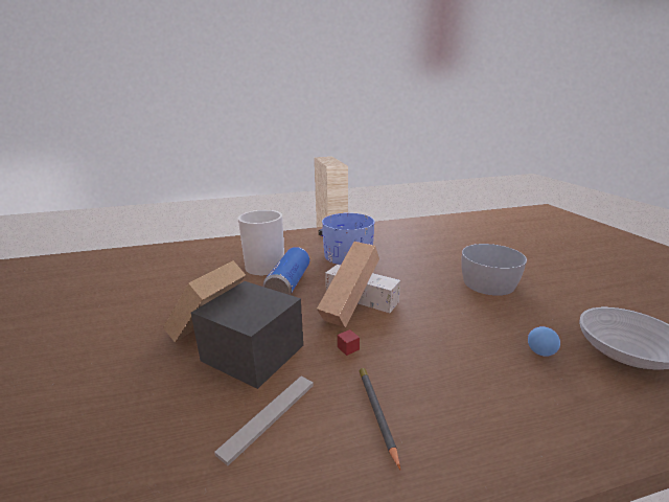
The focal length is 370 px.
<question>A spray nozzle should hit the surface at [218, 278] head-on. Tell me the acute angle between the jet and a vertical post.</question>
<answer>40°</answer>
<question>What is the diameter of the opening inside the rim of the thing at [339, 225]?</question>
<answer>113 mm</answer>
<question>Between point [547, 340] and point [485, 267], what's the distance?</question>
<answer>179 mm</answer>
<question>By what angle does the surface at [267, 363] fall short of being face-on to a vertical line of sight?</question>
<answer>90°</answer>
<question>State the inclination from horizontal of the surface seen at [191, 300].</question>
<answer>90°</answer>
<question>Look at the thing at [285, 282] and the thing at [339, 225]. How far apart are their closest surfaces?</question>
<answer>58 mm</answer>
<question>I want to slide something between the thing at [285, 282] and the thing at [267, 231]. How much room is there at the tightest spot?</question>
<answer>7 mm</answer>
